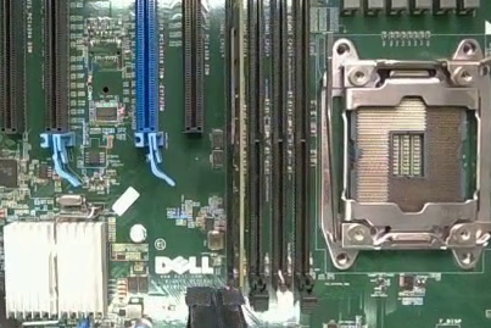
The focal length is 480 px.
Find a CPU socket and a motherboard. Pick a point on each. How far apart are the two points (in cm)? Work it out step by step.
CPU socket: at (406, 184), depth ≈ 21.2 cm
Motherboard: at (243, 93), depth ≈ 21.4 cm
Difference in the image plane ≈ 8.3 cm
Depth difference = 21.4 − 21.2 = 0.2 cm
Total distance = √(difference in the image plane² + depth difference²) = √(8.3² + 0.2²) = 8.3 cm
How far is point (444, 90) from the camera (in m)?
0.208
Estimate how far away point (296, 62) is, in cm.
21.4
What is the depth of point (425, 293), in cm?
21.6
